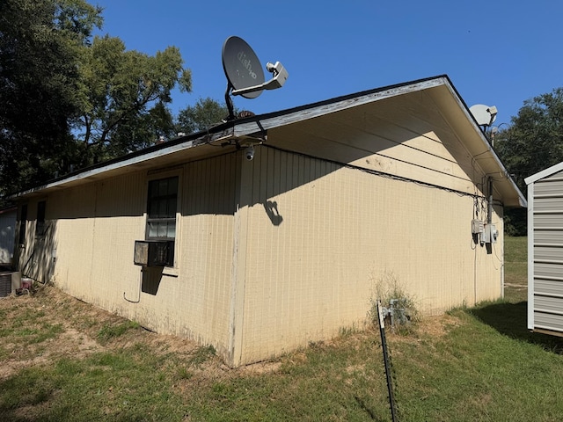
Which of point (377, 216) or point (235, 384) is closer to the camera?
point (235, 384)

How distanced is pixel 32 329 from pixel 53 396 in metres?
3.17

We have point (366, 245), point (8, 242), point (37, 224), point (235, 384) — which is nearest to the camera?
point (235, 384)

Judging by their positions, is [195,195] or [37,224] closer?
[195,195]

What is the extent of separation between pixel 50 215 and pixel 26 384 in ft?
26.8

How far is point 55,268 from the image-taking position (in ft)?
32.5

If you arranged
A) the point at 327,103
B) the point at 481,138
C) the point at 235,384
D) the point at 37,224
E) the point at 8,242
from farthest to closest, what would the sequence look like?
the point at 8,242 → the point at 37,224 → the point at 481,138 → the point at 327,103 → the point at 235,384

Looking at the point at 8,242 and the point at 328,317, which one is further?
the point at 8,242

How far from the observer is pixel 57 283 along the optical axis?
9.61m

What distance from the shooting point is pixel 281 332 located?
4.73 metres

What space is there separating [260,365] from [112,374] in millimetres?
1724

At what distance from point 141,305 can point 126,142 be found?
17.7m

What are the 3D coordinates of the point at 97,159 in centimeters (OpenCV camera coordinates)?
(-1061, -296, 2089)

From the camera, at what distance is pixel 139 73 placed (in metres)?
19.5

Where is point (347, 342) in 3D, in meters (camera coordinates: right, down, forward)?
(0.98, 1.94, 5.34)

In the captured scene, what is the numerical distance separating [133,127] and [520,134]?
1577 inches

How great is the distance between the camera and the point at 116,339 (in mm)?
5535

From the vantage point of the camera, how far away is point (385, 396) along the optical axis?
12.3ft

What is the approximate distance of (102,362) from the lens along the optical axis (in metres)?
4.57

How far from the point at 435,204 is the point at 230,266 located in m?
5.16

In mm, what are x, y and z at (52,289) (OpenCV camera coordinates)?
(-6007, 2064, 9508)

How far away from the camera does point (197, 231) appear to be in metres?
5.03

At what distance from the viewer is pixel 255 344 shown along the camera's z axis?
4445mm
